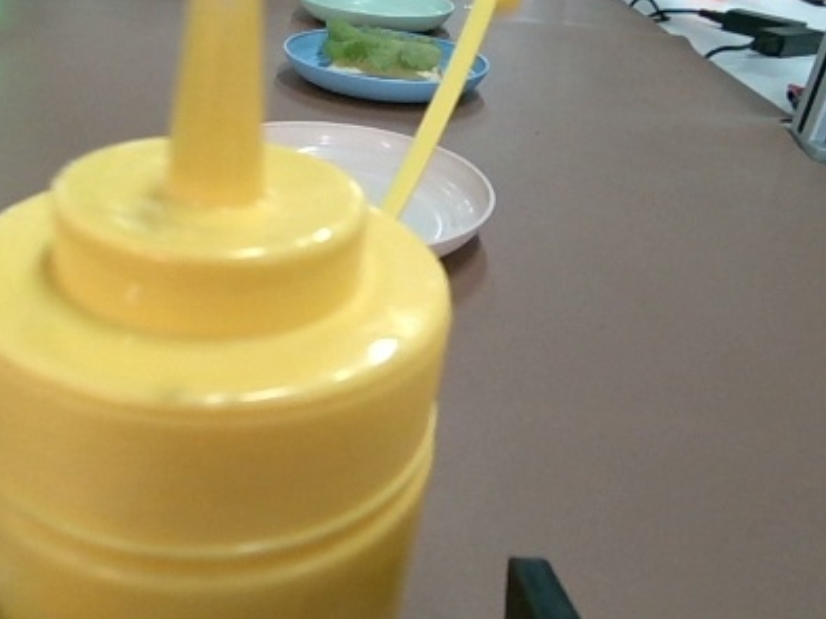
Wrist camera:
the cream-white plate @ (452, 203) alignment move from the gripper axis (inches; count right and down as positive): +3.6, -2.6
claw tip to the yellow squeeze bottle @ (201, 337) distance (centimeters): 9.0
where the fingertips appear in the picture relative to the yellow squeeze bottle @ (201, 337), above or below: below
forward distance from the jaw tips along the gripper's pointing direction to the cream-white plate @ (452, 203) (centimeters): 35.8
